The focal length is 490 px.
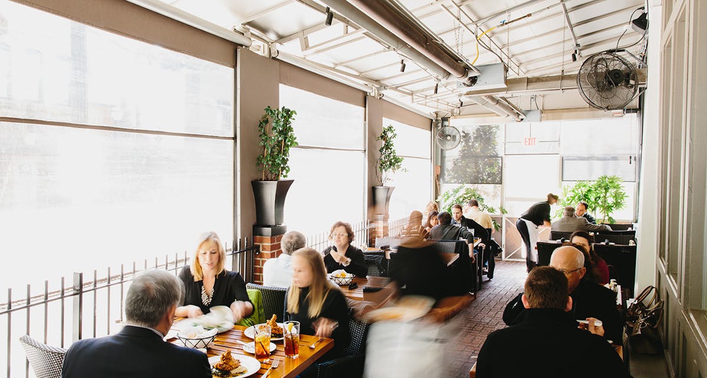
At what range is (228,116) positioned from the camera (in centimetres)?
496

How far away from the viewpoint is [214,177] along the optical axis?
483 cm

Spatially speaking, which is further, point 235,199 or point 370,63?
point 370,63

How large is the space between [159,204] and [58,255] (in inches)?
37.3

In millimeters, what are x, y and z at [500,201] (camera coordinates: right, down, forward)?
(3433, 289, 11445)

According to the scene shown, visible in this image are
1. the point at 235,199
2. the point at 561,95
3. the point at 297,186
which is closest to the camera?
the point at 235,199

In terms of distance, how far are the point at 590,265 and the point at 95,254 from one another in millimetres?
3839

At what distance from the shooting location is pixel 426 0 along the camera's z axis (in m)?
5.06

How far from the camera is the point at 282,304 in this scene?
3602 mm

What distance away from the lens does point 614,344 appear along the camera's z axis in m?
2.90

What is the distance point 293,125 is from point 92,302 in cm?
313

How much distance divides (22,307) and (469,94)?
5269mm

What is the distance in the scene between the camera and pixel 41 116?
10.8 ft

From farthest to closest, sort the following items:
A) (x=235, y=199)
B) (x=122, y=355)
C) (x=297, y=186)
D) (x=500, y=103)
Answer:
(x=500, y=103), (x=297, y=186), (x=235, y=199), (x=122, y=355)

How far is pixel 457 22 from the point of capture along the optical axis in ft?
19.2

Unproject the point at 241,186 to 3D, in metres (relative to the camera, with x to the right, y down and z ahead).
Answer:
(-1.15, -0.02, 5.05)

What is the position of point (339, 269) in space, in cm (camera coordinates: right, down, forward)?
(-14, 78, 480)

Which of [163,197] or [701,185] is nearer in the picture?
[701,185]

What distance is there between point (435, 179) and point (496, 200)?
152cm

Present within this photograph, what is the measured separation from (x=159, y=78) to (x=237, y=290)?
1.98 meters

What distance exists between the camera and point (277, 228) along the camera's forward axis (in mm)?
5270

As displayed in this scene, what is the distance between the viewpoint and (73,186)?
139 inches

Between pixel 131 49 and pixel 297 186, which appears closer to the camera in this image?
pixel 131 49
